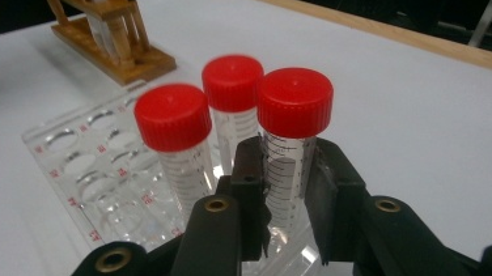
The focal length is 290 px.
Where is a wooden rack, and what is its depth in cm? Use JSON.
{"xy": [143, 63], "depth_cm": 33.6}
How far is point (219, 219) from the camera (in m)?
0.065
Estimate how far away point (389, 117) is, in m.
0.270
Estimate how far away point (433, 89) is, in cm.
30.0
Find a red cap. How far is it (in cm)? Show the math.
Pixel: (172, 111)
Edges: (137, 124), (208, 111)
Size in pixels = √((208 − 137)² + (124 − 111)²) = 72 px
Real size ≈ 2.0 cm
Depth = focal length × real size ÷ size in pixels = 290 × 2.0 ÷ 72 = 8.1 cm
